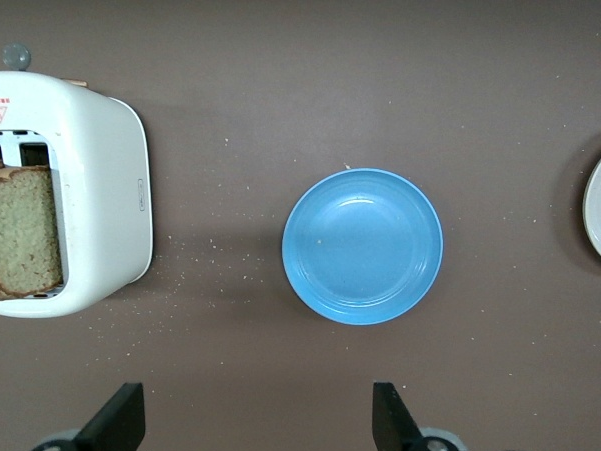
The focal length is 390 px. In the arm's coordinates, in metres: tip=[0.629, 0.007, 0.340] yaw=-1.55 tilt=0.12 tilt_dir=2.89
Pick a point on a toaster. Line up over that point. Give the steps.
Toaster: at (24, 119)
Going straight down, the gripper lands at: (284, 242)
Error right in the picture ≈ -0.215 m
Error up in the picture ≈ 0.137 m
Picture right, in the arm's axes = (cos(yaw), sin(yaw)) = (cos(-1.55), sin(-1.55)) = (0.021, -1.000)
Picture up, in the arm's axes = (-sin(yaw), cos(yaw)) = (1.000, 0.021)
Move = error right * picture right + error up * picture up = -0.215 * (0.021, -1.000) + 0.137 * (1.000, 0.021) = (0.132, 0.218) m
Target = tip + move = (0.629, 0.007) + (0.132, 0.218) = (0.761, 0.225) m
Distance to move = sqrt(0.132^2 + 0.218^2) = 0.255 m
Lined up already (within 0.02 m)? 0.255 >= 0.02, so no
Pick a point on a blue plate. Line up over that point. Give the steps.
Blue plate: at (364, 237)
Going straight down, the gripper lands at: (284, 242)
Error right in the picture ≈ 0.102 m
Error up in the picture ≈ 0.002 m
Picture right, in the arm's axes = (cos(yaw), sin(yaw)) = (cos(-1.55), sin(-1.55)) = (0.021, -1.000)
Picture up, in the arm's axes = (-sin(yaw), cos(yaw)) = (1.000, 0.021)
Move = error right * picture right + error up * picture up = 0.102 * (0.021, -1.000) + 0.002 * (1.000, 0.021) = (0.004, -0.102) m
Target = tip + move = (0.629, 0.007) + (0.004, -0.102) = (0.633, -0.095) m
Distance to move = sqrt(0.004^2 + (-0.102)^2) = 0.102 m
Lined up already (within 0.02 m)? 0.102 >= 0.02, so no
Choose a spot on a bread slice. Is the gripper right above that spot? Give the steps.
Bread slice: at (11, 257)
Going straight down, the gripper lands at: (284, 242)
Error right in the picture ≈ -0.210 m
Error up in the picture ≈ 0.027 m, ignoring height (the point only appears below the landing spot because of the viewpoint)
Picture right, in the arm's axes = (cos(yaw), sin(yaw)) = (cos(-1.55), sin(-1.55)) = (0.021, -1.000)
Picture up, in the arm's axes = (-sin(yaw), cos(yaw)) = (1.000, 0.021)
Move = error right * picture right + error up * picture up = -0.210 * (0.021, -1.000) + 0.027 * (1.000, 0.021) = (0.023, 0.211) m
Target = tip + move = (0.629, 0.007) + (0.023, 0.211) = (0.652, 0.218) m
Distance to move = sqrt(0.023^2 + 0.211^2) = 0.212 m
Lined up (within 0.02 m)? 0.212 >= 0.02, so no
